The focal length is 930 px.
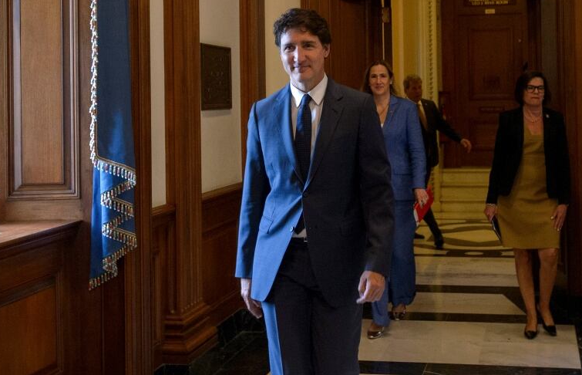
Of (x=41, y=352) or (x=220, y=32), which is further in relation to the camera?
(x=220, y=32)

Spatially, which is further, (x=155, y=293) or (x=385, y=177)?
(x=155, y=293)

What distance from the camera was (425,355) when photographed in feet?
17.1

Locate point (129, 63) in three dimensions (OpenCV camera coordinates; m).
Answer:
(-0.67, -0.51, 3.85)

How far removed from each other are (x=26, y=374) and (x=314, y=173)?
1399 millimetres

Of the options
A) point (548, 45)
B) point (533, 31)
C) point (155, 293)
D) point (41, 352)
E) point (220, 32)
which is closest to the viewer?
point (41, 352)

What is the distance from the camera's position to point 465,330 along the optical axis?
5.81 meters

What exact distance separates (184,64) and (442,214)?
803cm

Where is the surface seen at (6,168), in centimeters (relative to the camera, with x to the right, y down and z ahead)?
(-116, -8, 377)

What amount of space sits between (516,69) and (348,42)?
693cm

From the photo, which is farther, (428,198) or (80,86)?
(428,198)

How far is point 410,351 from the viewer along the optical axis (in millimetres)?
5299

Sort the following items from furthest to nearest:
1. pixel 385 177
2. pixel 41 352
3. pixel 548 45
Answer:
pixel 548 45
pixel 41 352
pixel 385 177

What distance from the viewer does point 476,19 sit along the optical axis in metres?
13.9

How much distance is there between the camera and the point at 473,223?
1141 cm

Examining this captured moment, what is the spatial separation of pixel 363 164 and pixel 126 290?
150cm

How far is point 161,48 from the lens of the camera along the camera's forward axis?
462 cm

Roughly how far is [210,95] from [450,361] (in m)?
2.00

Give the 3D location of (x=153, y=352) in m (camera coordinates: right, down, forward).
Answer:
(-0.65, 0.78, 4.40)

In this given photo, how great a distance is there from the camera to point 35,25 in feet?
12.3

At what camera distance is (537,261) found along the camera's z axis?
679 centimetres

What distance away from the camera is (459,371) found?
4.83 metres

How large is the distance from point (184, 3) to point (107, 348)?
1844mm
